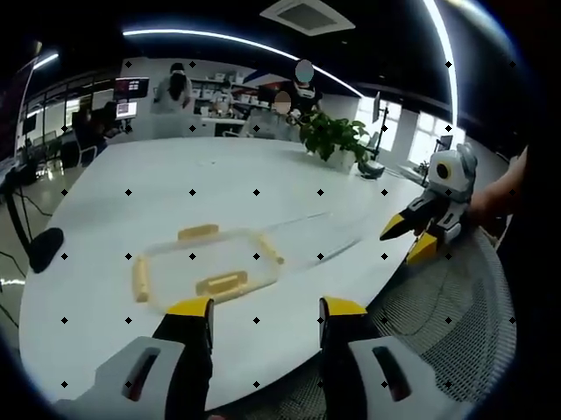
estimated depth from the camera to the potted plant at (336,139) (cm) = 78.5
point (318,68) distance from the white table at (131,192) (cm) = 562.5
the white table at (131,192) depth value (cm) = 34.0
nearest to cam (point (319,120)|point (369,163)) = point (319,120)
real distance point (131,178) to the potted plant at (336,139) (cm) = 82.5
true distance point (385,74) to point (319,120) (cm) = 462.3
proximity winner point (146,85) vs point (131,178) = point (131,178)
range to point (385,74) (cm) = 308.6
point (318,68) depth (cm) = 396.6
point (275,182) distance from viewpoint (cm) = 54.2
